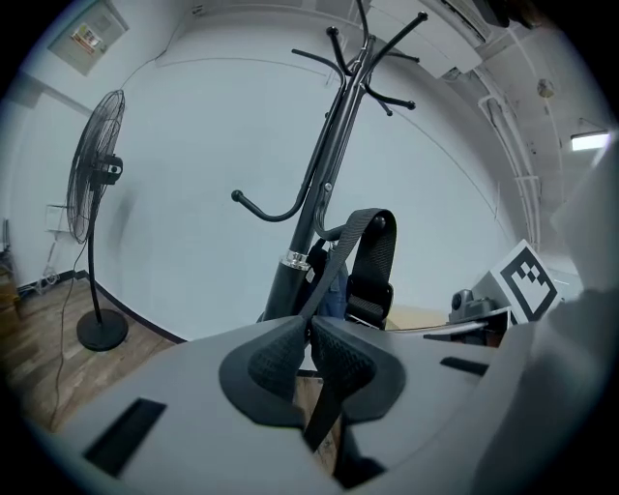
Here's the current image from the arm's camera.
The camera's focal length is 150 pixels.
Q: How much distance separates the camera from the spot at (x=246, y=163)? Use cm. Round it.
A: 73 cm
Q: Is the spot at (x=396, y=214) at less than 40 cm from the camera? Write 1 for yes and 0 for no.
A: 0
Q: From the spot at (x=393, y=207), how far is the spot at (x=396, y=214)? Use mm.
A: 53 mm
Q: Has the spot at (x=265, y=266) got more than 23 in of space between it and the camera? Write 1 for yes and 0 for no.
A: 1
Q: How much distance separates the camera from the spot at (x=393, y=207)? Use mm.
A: 923 mm
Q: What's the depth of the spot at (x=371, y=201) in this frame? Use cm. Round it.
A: 89 cm
